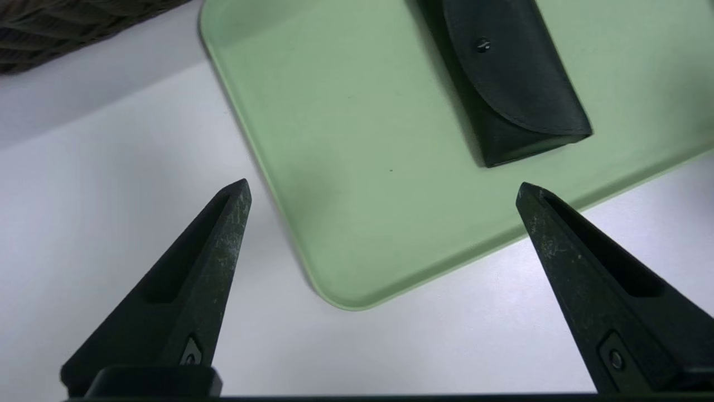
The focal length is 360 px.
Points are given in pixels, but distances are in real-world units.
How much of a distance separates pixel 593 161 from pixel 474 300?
0.468ft

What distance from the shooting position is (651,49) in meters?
0.281

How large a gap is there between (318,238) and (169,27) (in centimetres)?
20.3

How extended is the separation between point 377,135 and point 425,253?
0.098m

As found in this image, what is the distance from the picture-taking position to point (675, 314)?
0.231 ft

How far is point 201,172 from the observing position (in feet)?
0.911

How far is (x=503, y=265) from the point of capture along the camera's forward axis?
0.278m

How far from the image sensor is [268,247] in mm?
277

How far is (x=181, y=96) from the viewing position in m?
0.279

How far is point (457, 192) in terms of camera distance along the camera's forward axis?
10.92 inches

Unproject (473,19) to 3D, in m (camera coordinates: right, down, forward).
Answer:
(0.081, -0.126, 0.245)

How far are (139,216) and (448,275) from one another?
244 millimetres

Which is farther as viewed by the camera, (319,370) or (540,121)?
(319,370)

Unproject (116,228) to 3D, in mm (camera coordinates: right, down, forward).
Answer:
(-186, 19, 276)

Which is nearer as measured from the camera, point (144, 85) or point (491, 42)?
point (491, 42)

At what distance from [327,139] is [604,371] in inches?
8.99

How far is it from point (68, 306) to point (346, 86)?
10.77 inches

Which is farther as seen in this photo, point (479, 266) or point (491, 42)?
point (479, 266)

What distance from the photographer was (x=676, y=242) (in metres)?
0.279

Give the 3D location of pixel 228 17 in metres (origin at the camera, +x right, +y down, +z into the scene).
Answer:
(-0.099, -0.143, 0.275)

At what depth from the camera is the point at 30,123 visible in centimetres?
27.7
